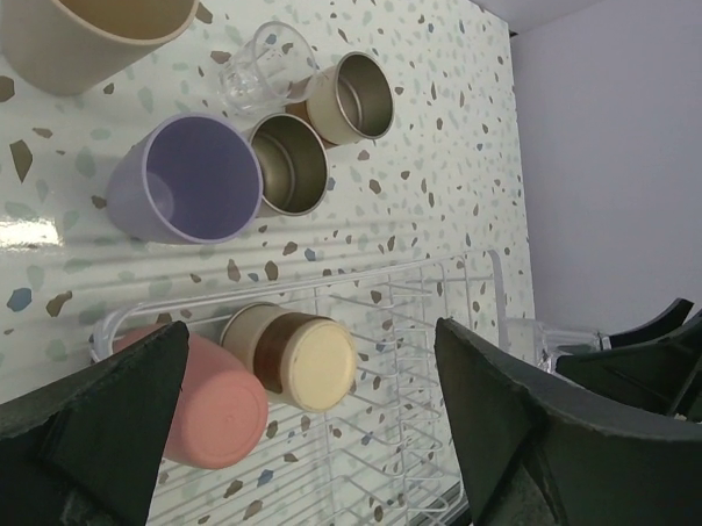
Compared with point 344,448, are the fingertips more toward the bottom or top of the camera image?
top
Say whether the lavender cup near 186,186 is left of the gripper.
yes
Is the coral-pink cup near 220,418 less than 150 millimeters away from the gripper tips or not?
yes
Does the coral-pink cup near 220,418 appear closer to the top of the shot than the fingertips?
no
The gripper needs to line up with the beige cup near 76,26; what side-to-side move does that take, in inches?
4.4 inches left
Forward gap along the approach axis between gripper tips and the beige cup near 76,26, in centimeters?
13.5 centimeters
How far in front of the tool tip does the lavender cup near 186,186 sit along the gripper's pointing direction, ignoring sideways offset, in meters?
0.185 meters
